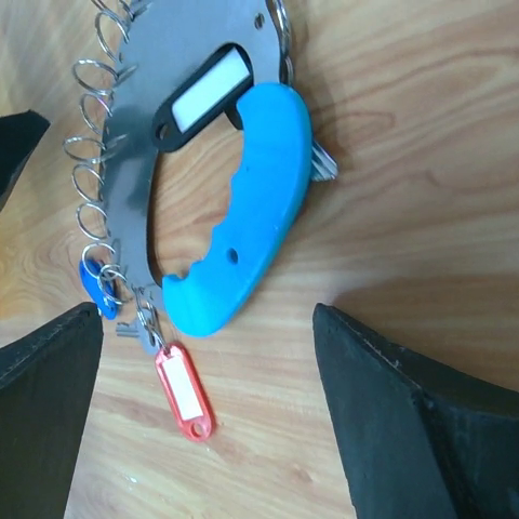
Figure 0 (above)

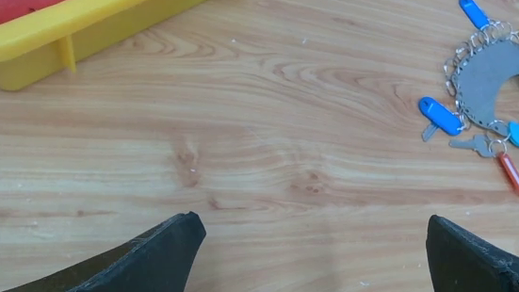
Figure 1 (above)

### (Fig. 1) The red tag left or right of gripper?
right

